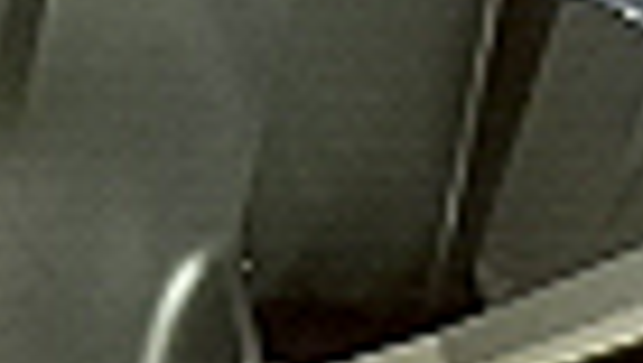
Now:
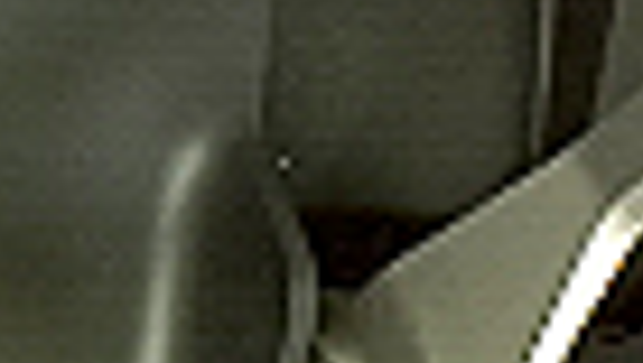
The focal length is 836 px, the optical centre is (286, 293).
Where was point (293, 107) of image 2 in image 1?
[261, 225]
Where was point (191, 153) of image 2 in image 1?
[186, 267]
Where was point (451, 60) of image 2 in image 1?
[383, 194]
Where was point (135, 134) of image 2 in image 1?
[150, 254]
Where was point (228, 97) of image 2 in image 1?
[215, 232]
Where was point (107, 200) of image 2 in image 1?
[127, 295]
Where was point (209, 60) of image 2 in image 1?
[206, 207]
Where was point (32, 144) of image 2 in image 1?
[84, 258]
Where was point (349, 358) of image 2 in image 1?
out of view
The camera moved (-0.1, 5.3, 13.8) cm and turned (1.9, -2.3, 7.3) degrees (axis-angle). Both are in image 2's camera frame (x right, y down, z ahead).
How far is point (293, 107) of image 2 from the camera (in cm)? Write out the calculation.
Match in image 1: (261, 225)
Lens distortion: small
With the camera's turn undone = (261, 225) rotated by (-1.9, 2.3, -7.3) degrees = (288, 254)
Parallax in y = 254 - 107 = 147 px
Pixels from centre = 254 - 293 = -39 px
Depth = (focal length · move down - pixels from centre · move ahead) / parallax = (836 · 5.3 - (-39) · 13.8) / 147 = (4430.8 - (-538.2)) / 147 = 4969 / 147 = 33.8 cm
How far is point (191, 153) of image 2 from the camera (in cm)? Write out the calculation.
Match in image 1: (186, 267)
Lens distortion: small
With the camera's turn undone = (186, 267) rotated by (-1.9, 2.3, -7.3) degrees = (219, 305)
Parallax in y = 305 - 153 = 152 px
Pixels from centre = 305 - 293 = 12 px
Depth = (focal length · move down - pixels from centre · move ahead) / parallax = (836 · 5.3 - 12 · 13.8) / 152 = (4430.8 - 165.6) / 152 = 4265.2 / 152 = 28.1 cm
